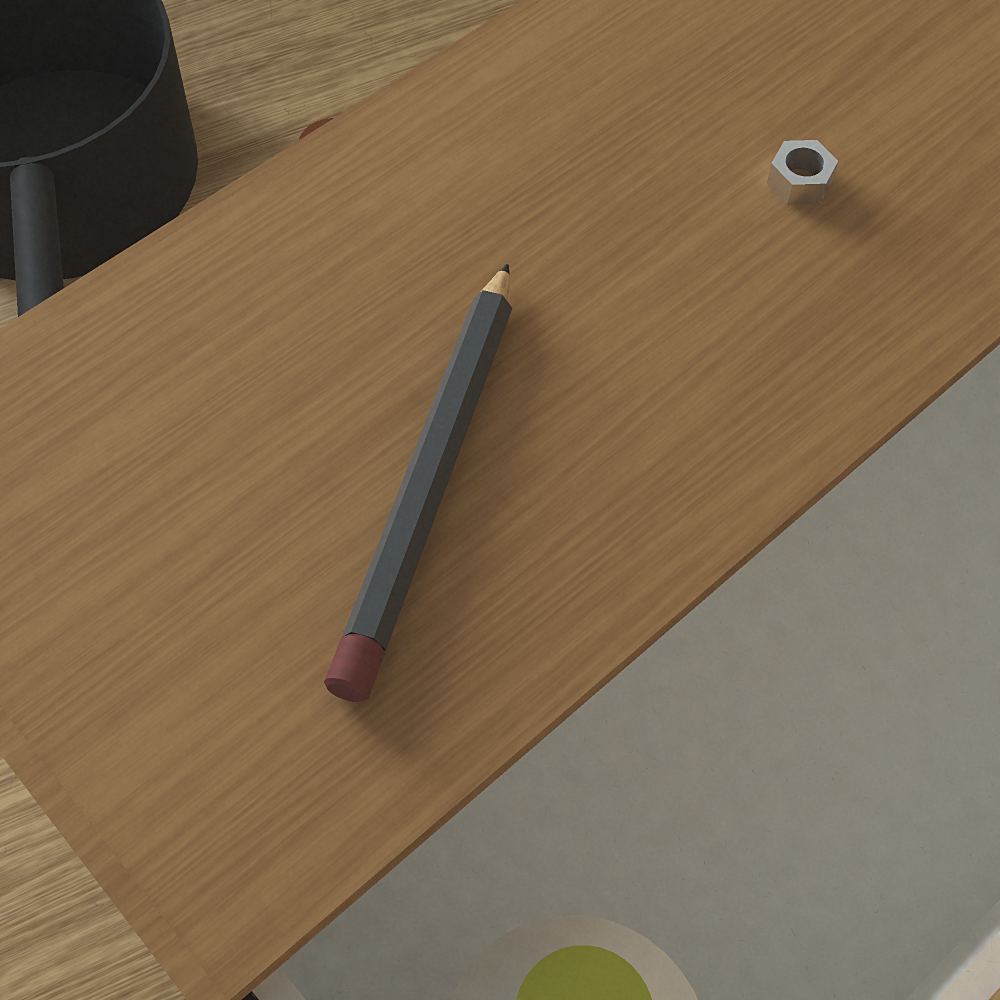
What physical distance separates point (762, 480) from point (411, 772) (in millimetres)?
113

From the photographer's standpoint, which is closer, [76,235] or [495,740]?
[495,740]

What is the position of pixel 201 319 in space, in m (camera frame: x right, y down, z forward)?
(-0.079, -0.048, 0.382)

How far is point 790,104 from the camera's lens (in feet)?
1.377

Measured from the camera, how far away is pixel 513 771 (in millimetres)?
489

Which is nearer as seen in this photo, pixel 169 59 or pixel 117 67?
pixel 169 59

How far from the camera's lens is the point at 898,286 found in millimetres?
387

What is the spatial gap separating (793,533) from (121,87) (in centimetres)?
55.5

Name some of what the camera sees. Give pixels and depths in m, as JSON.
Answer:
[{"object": "nut", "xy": [804, 160], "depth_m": 0.404}]

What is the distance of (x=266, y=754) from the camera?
1.056 feet

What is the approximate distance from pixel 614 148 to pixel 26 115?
0.576 m

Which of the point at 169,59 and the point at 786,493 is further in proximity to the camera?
the point at 169,59

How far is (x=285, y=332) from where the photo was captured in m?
0.380

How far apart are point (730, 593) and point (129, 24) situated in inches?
21.23

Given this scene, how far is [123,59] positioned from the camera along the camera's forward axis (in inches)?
34.45

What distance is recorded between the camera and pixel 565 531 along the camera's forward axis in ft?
1.148

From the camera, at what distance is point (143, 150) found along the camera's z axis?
776 mm

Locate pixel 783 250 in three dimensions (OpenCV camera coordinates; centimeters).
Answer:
(7.7, -6.8, 39.3)
